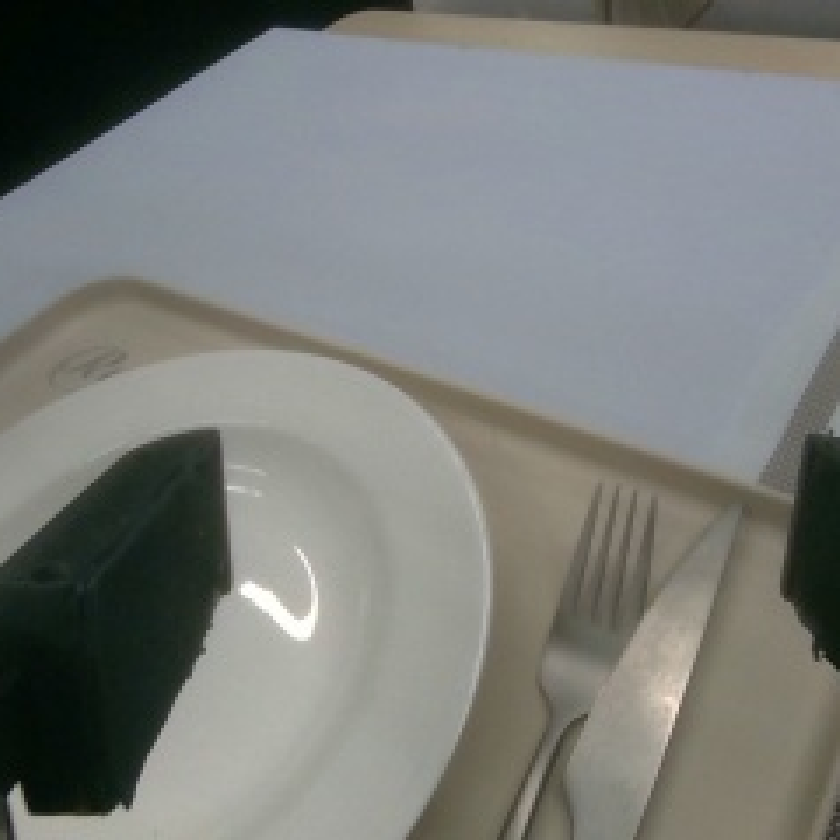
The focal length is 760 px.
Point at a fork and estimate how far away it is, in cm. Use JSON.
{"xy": [600, 610], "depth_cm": 22.1}
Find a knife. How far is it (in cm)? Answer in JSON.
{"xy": [614, 761], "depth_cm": 19.0}
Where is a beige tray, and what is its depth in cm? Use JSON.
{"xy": [768, 719], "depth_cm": 19.2}
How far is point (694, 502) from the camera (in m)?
0.239
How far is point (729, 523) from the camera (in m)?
0.229
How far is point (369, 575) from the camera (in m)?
0.238
